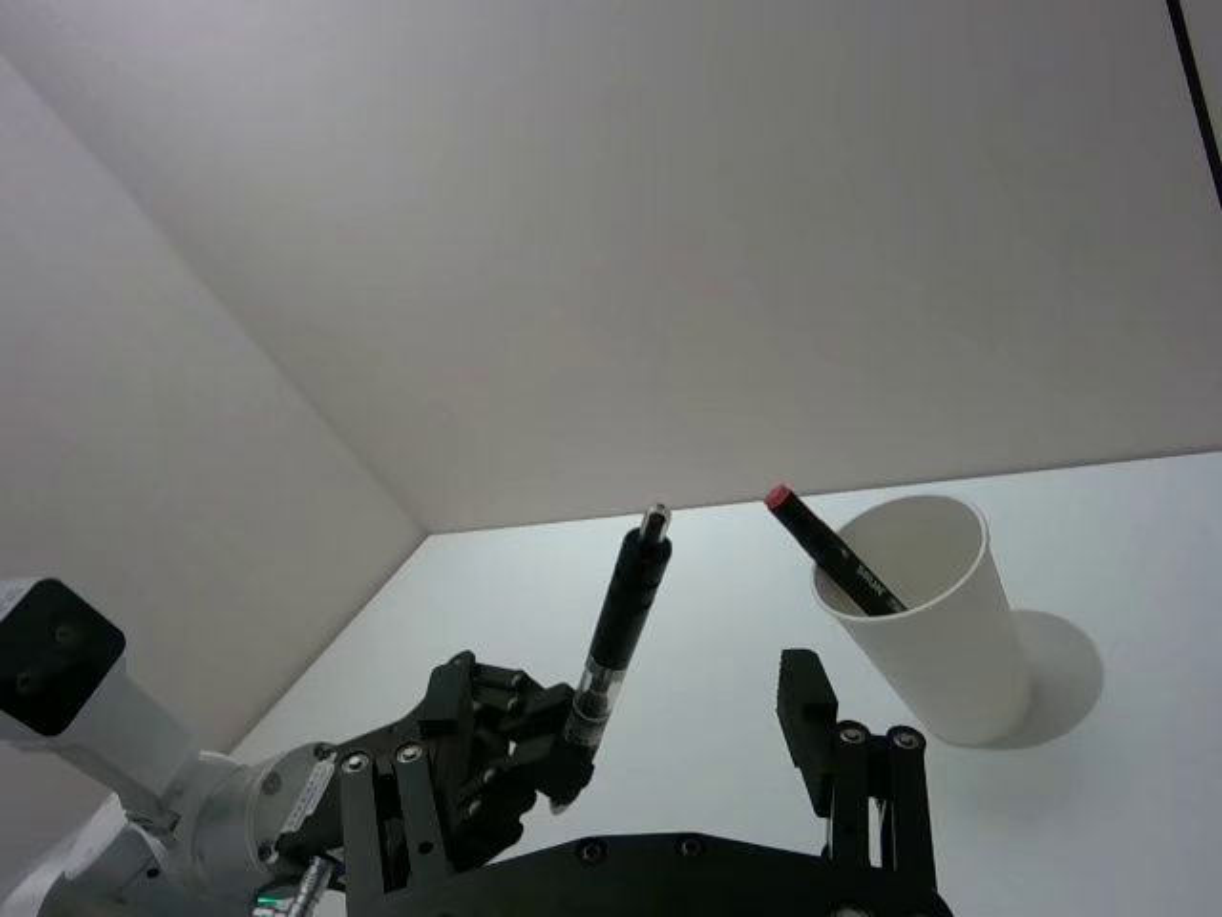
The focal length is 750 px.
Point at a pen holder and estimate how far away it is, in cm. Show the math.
Pixel: (948, 654)
Edge pixels: (863, 514), (1026, 707)
Apparent span = √((1026 - 863)² + (707 - 514)²) = 253 px
True span ≈ 12.5 cm
Distance from the camera = focal length · true span / apparent span = 750 · 12.5 / 253 = 37.1 cm
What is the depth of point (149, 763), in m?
0.284
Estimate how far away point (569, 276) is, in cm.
62.3
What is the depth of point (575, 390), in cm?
71.8
